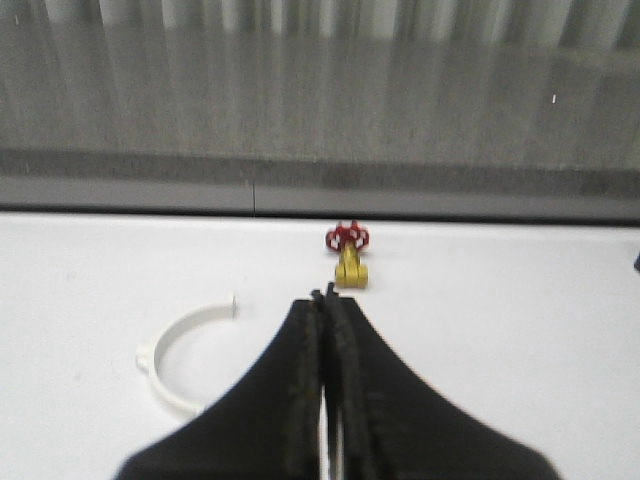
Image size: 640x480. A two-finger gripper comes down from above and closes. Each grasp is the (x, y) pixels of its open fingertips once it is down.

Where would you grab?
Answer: [[323, 256], [383, 247]]

